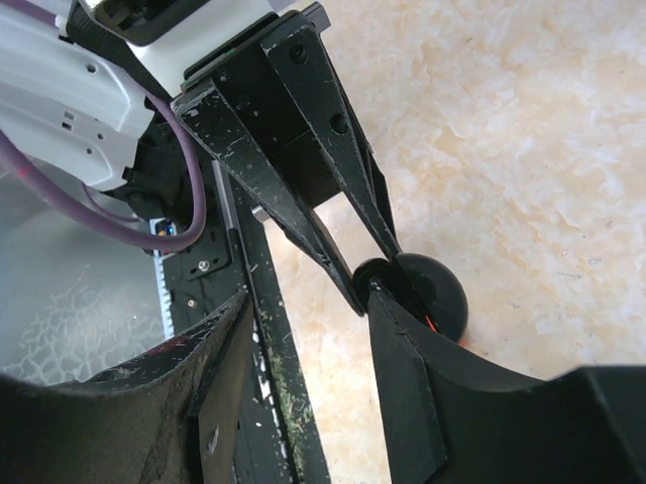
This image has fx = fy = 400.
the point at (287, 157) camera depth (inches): 8
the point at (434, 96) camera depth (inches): 18
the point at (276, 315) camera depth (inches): 19
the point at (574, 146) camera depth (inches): 16
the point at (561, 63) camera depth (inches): 17
